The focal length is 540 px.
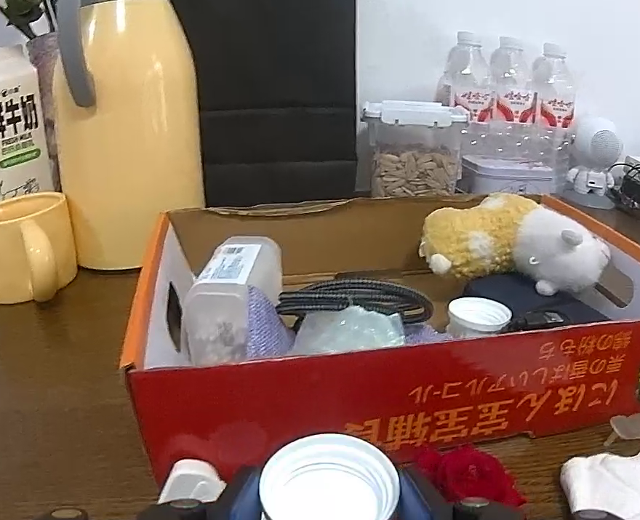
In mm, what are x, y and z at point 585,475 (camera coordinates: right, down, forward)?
(123, 96, 215)

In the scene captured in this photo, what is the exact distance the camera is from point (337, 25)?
55.3 cm

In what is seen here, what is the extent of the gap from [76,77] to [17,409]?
26.0cm

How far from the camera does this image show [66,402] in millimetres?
295

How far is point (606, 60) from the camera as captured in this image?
0.698 m

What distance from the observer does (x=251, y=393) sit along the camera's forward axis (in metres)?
0.210

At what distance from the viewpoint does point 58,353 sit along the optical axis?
0.348 meters

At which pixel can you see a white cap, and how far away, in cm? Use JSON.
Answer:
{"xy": [329, 496], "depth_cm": 13.0}

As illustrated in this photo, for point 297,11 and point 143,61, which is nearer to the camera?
point 143,61

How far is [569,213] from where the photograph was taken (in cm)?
41.9

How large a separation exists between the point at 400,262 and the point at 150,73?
271 mm

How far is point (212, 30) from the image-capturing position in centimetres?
55.5

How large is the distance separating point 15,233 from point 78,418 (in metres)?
0.199

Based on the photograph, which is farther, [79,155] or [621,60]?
[621,60]

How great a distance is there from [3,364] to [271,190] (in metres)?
0.359

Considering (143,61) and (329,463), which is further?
(143,61)

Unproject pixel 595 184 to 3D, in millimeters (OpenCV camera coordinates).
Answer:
(398, -123, 719)

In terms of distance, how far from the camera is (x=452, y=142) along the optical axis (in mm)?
595
